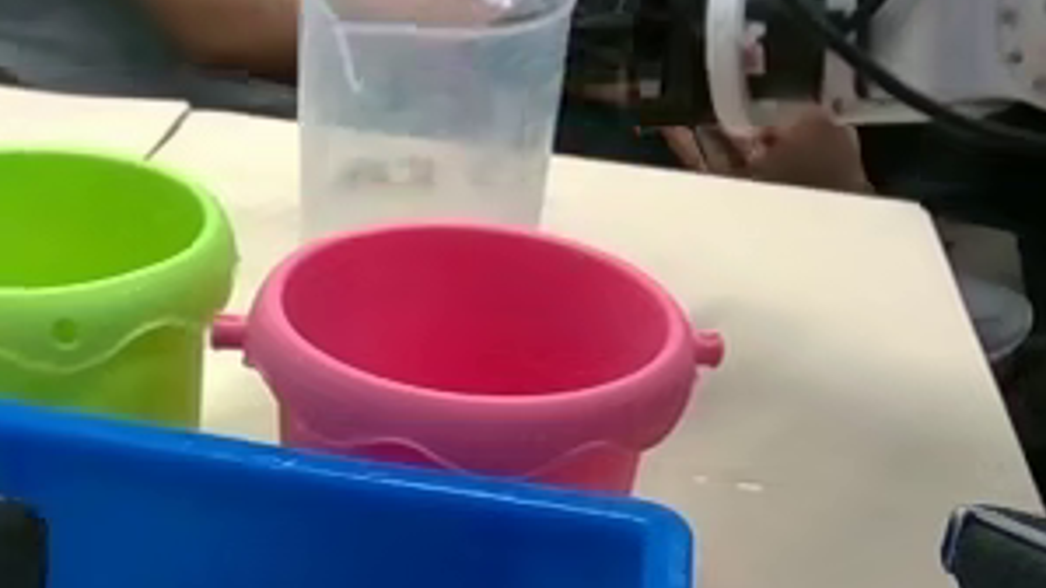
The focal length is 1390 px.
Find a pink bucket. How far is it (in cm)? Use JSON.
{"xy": [477, 348], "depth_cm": 41.8}
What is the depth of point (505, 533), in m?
0.305
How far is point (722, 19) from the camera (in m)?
0.447
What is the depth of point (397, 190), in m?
0.499
